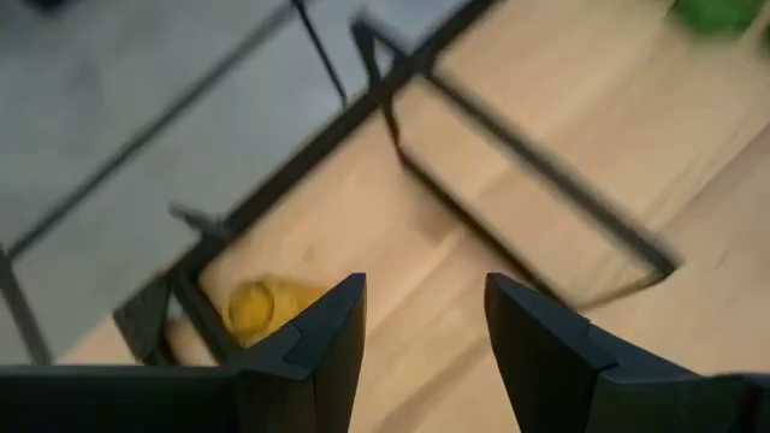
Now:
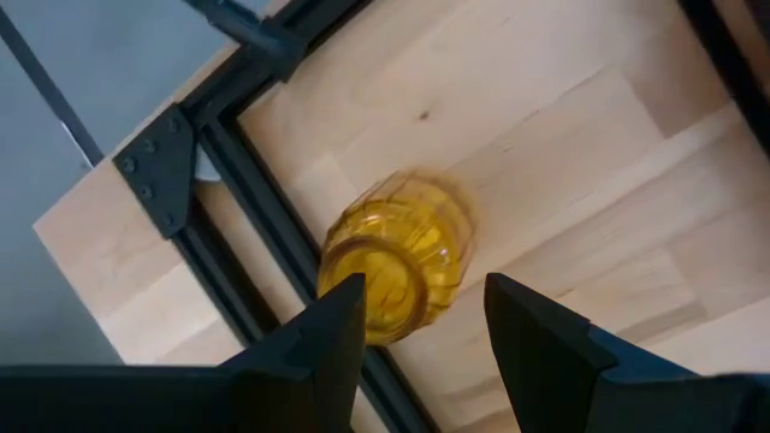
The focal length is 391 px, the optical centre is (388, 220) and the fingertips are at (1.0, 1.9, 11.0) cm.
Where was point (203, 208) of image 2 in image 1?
[168, 340]
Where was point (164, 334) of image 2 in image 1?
out of view
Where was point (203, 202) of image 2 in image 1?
[168, 334]
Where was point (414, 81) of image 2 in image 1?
[299, 240]
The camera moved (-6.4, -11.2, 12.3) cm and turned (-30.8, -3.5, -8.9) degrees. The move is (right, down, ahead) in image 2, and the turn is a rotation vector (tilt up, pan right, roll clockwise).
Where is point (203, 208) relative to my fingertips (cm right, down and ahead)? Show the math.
In image 1: (168, 340)
Lens distortion: small
Without the rotation = (168, 340) rotated by (30.8, 3.5, 8.9) degrees = (199, 92)
Disparity in y = 92 - 208 = -116 px
Pixels from centre = 92 - 220 = -128 px
Depth = (focal length * move down - pixels from centre * move ahead) / disparity = (391 * (-11.2) - (-128) * 12.3) / (-116) = (-4379.2 - (-1574.4)) / (-116) = -2804.8 / (-116) = 24.2 cm
Right of the camera = (x - centre x) * depth / focal length = (203 - 388) * 24.2 / 391 = -11.5 cm
Down from the camera = (y - centre y) * depth / focal length = (208 - 220) * 24.2 / 391 = -0.7 cm
From the fingertips = (right, down, depth) - fingertips = (-11.5, -0.7, 24.2) - (1.0, 1.9, 11.0) = (-12.5, -2.6, 13.2) cm
Would the fingertips close on that exact spot? no
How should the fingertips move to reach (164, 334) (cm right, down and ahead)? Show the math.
In image 1: out of view, so can't triangulate
Depth ≈ 26.9 cm
Right of the camera ≈ -15.6 cm
Down from the camera ≈ 8.0 cm
From the fingertips = (right, down, depth) - fingertips = (-15.6, 8.0, 26.9) - (1.0, 1.9, 11.0) = (-16.6, 6.1, 15.9) cm
Would the fingertips close on that exact spot? no
